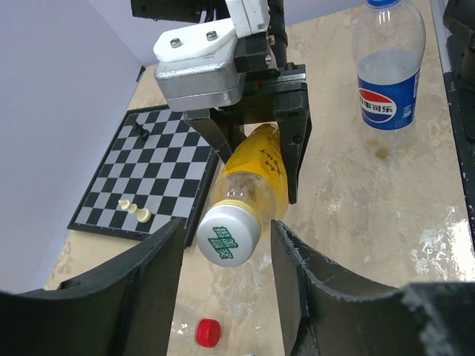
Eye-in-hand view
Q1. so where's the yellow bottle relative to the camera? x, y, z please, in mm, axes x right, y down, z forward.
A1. 3, 9, 164

